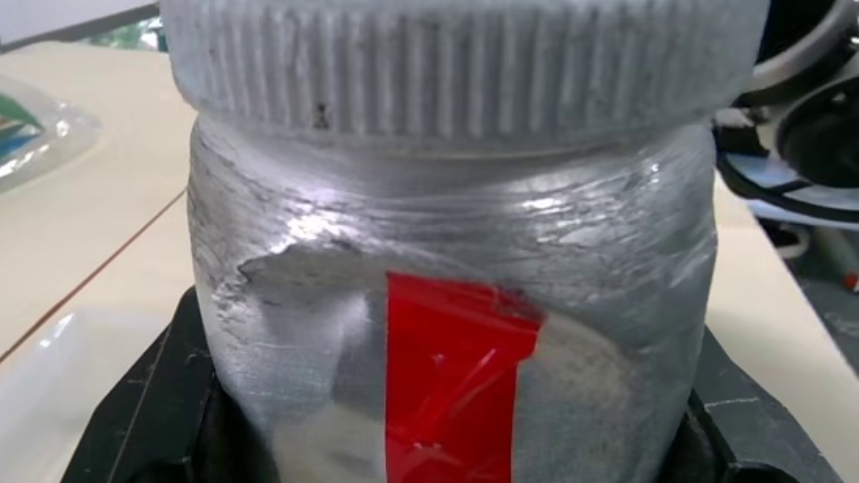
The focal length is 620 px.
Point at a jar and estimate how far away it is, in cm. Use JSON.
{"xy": [413, 357], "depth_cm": 5.4}
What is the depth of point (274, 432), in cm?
6.2
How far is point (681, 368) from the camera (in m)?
0.06
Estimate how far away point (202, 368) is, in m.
0.07
